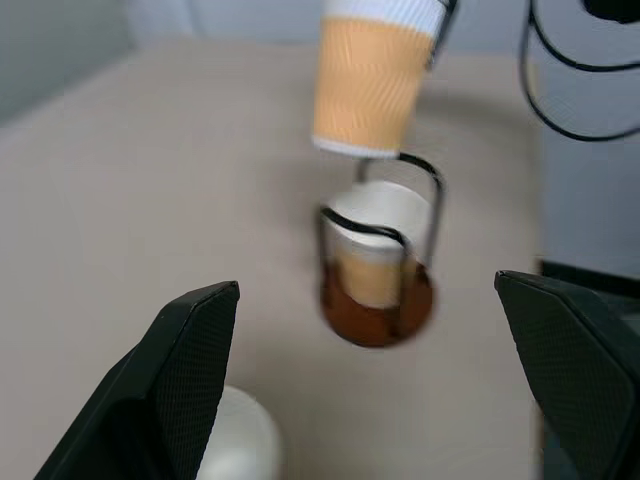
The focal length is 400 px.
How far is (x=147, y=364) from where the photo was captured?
6.4 cm

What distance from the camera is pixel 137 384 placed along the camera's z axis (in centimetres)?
6.1

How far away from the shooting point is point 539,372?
85 millimetres

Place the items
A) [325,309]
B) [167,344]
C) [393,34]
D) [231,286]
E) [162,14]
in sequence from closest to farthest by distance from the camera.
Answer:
[167,344] → [231,286] → [393,34] → [325,309] → [162,14]

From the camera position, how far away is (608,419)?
6.3 cm

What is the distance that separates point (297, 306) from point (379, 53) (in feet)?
0.668

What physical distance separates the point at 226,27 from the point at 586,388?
98.5 cm

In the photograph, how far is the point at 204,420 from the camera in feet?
0.258

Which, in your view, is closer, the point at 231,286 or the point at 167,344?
the point at 167,344

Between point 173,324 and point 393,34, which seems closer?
point 173,324

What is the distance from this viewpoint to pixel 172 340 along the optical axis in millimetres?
69

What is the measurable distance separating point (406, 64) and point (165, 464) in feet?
0.703

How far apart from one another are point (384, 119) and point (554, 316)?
17.3 cm

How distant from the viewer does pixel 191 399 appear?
0.239 feet

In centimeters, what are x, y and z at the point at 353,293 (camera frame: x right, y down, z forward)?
(2.5, 3.9, 29.6)

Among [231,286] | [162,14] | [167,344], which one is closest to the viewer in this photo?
[167,344]

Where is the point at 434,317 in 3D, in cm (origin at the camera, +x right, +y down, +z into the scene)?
(9.2, 6.1, 31.8)

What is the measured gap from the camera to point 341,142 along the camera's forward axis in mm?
233

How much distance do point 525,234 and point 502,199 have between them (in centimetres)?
5.0

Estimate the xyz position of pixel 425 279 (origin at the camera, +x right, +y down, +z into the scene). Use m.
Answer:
(0.089, 0.032, 0.333)

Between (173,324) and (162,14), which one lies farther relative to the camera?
(162,14)

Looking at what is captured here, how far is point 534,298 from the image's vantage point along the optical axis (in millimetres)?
86

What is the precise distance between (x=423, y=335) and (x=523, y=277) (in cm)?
22.6
